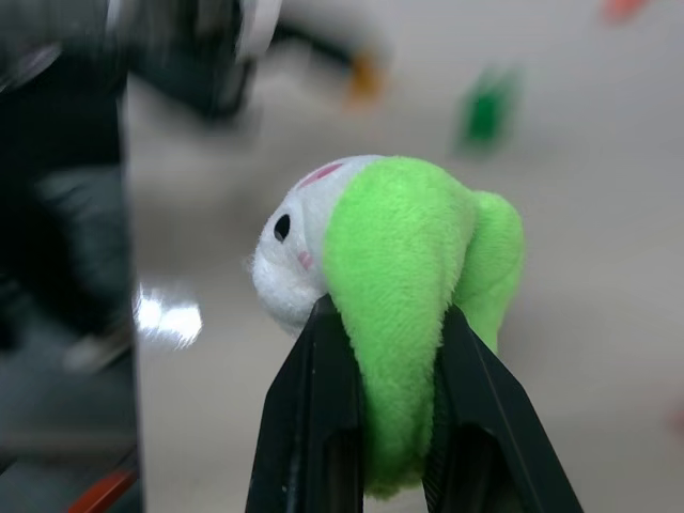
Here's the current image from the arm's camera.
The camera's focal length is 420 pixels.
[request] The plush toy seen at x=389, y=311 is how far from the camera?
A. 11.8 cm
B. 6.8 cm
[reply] B
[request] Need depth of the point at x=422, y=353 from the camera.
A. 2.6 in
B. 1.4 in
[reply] A
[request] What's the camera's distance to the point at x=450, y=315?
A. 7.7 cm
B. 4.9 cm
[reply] A
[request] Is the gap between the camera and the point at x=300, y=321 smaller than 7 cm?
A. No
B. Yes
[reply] A
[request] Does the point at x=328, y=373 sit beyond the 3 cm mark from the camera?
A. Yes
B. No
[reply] A
